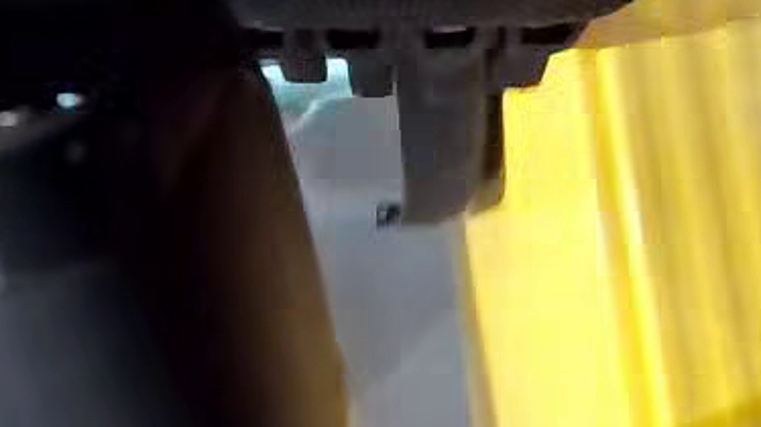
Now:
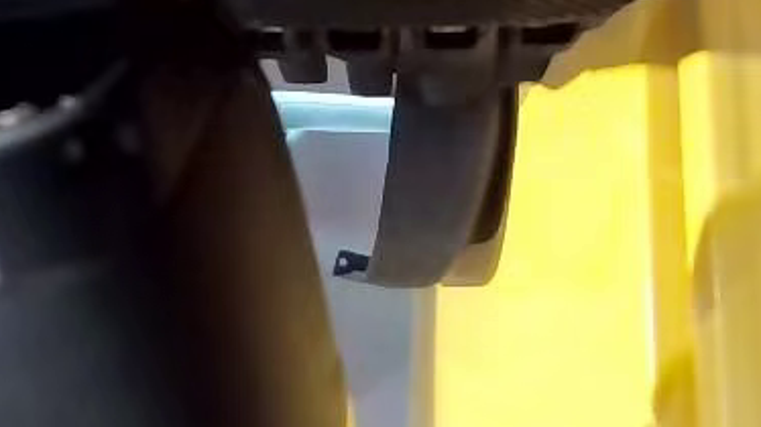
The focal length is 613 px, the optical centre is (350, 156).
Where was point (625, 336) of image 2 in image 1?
[576, 174]
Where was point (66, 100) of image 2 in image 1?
on the gripper
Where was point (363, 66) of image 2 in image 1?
on the gripper
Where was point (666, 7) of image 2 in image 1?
out of view
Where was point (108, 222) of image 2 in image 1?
on the gripper
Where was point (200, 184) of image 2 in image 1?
on the gripper
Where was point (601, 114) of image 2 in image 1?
hidden
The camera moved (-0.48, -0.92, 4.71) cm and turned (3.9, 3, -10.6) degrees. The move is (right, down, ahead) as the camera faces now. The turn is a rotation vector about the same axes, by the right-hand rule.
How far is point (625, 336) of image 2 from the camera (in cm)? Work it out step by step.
Same point in image 1: (576, 174)
Lens distortion: small
Corrected for the turn = (576, 174) rotated by (-3.9, -3, 10.6) degrees = (531, 253)
Disparity in x = 531 - 625 = -94 px
Pixels from centre = 531 - 350 = 181 px
Depth = (focal length · move right - pixels from centre · move ahead) / disparity = (613 · (-0.48) - 181 · 4.71) / (-94) = (-294.24 - 852.51) / (-94) = -1146.75 / (-94) = 12.2 cm
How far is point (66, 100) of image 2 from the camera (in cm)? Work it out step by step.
Same point in image 1: it moves with the camera, so can't triangulate
Depth by eye ≈ 4.6 cm
